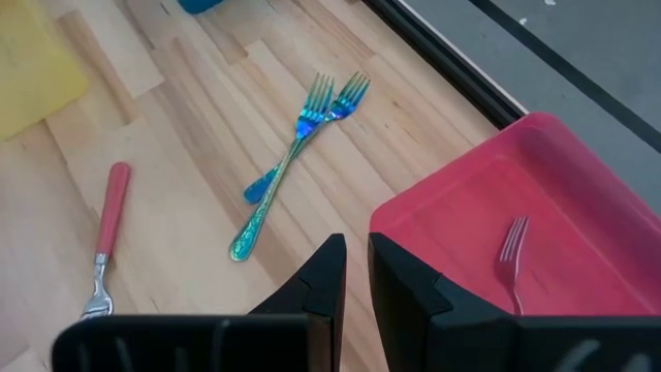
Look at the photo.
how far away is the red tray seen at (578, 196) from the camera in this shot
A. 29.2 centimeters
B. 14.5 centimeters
A.
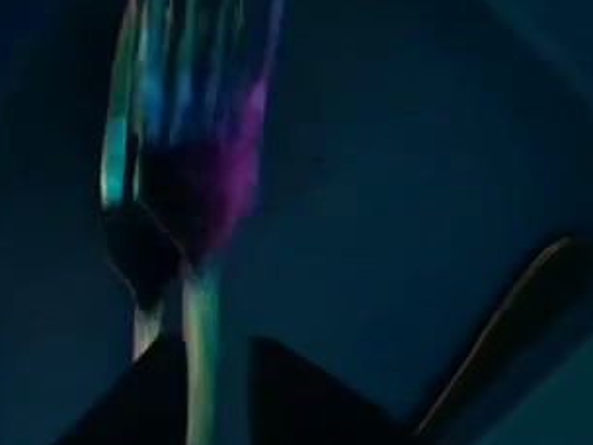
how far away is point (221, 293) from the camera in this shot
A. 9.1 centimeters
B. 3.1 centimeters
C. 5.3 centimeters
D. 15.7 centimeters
D.
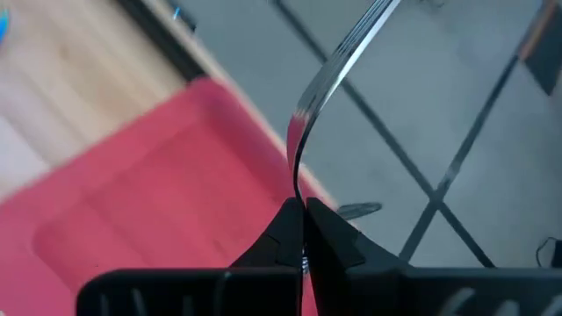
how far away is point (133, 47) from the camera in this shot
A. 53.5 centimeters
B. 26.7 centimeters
B.
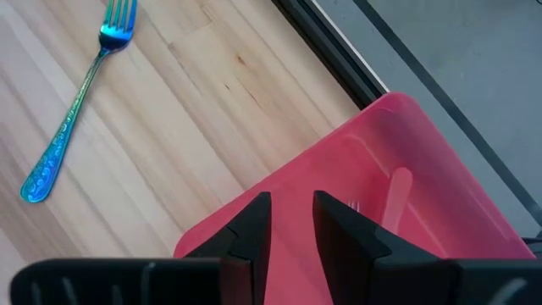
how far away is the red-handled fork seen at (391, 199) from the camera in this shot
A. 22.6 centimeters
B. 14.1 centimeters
A.
